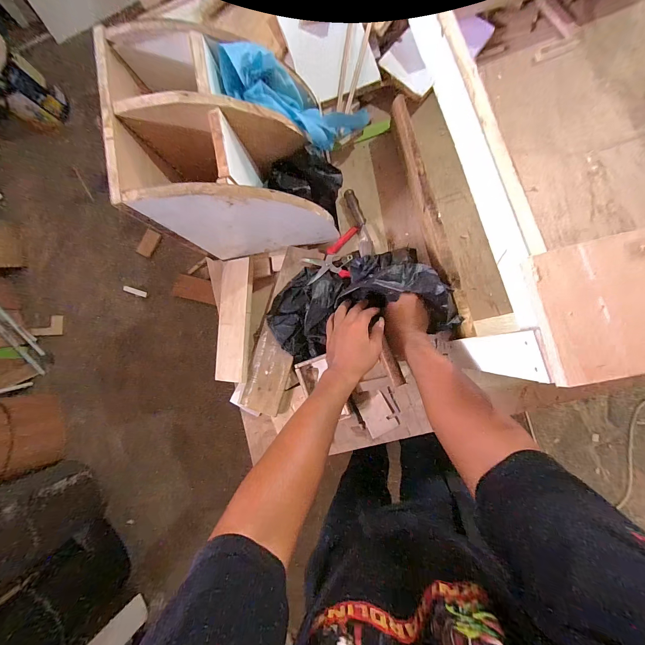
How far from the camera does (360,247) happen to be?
2.035ft

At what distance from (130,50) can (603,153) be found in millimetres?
892

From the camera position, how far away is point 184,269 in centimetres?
143.0

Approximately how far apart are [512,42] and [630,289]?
0.715 meters

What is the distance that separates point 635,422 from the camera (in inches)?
44.81

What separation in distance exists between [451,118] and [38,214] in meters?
2.459

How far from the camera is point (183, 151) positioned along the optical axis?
50.0cm

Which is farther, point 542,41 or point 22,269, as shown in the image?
point 22,269

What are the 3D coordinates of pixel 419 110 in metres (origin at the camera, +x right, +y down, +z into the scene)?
(0.213, -0.464, 0.634)

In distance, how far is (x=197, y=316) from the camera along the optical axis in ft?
5.036

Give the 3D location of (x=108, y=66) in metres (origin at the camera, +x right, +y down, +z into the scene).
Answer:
(-0.316, -0.379, 0.428)

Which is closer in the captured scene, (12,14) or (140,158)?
(140,158)

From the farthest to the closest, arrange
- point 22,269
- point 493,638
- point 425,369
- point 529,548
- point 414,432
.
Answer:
point 22,269 → point 414,432 → point 425,369 → point 529,548 → point 493,638

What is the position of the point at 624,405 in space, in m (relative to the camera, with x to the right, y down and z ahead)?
(1.198, 0.331, 1.148)

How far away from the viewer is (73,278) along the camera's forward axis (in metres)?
1.556

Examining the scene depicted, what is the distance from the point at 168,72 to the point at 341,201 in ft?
1.285

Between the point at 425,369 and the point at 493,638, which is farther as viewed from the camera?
the point at 425,369

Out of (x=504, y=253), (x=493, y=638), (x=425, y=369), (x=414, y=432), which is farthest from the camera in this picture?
(x=414, y=432)

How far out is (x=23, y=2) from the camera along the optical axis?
142.7 cm

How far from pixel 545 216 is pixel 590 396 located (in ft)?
3.191

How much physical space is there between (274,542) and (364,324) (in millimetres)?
319

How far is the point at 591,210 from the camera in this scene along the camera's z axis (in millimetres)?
592

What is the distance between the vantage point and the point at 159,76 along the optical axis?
0.505 metres
